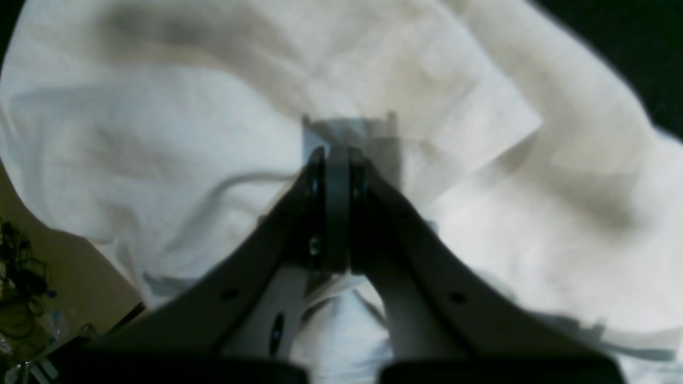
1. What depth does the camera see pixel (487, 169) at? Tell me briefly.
Pixel (487, 169) has a depth from the camera of 10.5 cm.
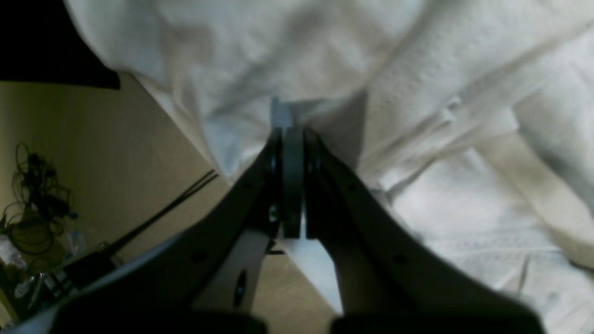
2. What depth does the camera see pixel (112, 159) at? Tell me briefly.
Pixel (112, 159) has a depth from the camera of 124.5 cm.
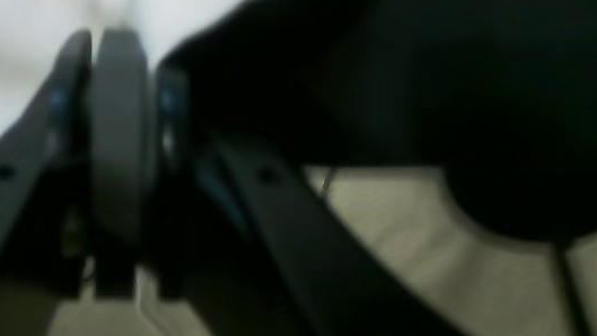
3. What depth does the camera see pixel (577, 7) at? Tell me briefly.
Pixel (577, 7) has a depth from the camera of 12.3 cm.
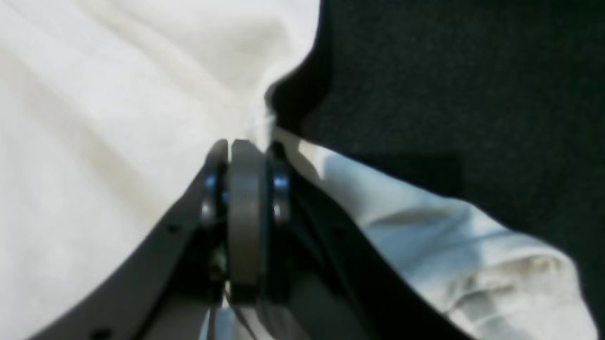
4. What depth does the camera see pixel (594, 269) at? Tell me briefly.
Pixel (594, 269) has a depth from the camera of 12.5 cm.
